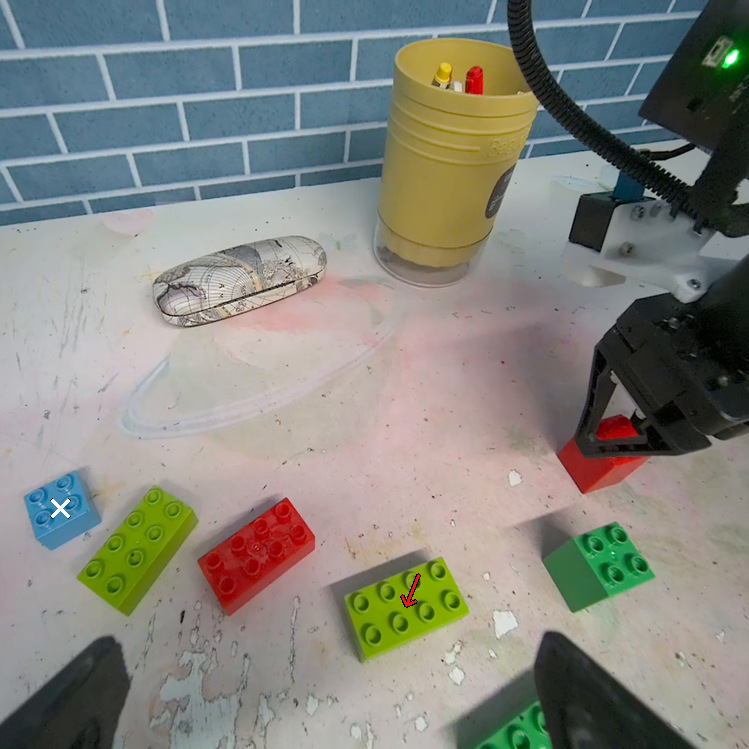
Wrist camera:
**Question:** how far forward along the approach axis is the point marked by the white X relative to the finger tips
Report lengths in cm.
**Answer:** 14.3

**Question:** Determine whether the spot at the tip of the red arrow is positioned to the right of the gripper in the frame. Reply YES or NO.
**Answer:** YES

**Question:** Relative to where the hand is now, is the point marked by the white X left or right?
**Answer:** left

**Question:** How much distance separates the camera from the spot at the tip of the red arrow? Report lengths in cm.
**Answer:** 23.5

